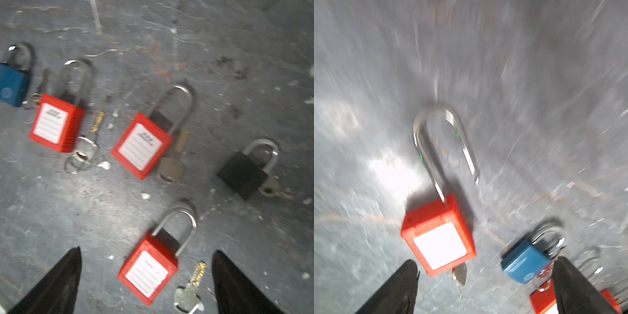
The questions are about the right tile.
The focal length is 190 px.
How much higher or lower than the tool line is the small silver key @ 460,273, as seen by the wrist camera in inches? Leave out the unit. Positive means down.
+2.9

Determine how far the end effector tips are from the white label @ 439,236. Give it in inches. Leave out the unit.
1.9

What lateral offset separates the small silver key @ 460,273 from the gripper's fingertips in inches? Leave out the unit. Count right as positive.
-0.8

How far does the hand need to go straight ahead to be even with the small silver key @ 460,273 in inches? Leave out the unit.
2.0

